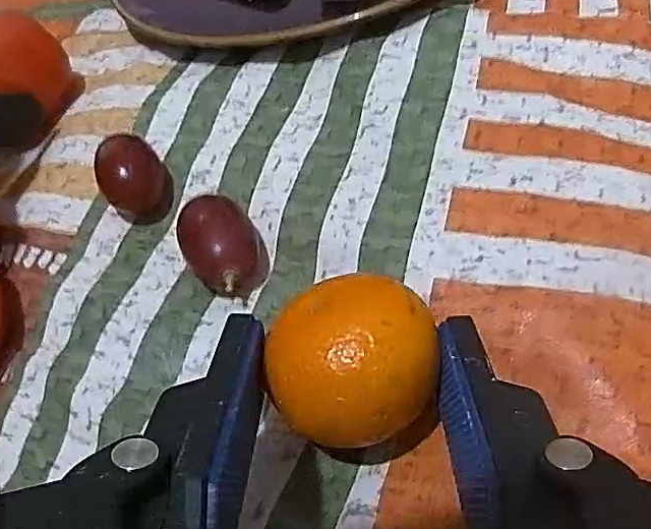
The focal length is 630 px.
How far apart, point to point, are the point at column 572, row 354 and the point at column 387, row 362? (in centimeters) 4.6 centimeters
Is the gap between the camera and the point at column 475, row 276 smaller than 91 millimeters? No
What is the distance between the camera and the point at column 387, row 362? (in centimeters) 10.3 centimeters
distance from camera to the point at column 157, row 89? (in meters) 0.205 meters
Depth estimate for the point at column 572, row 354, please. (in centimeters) 12.3 centimeters
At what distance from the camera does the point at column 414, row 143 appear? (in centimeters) 16.2 centimeters
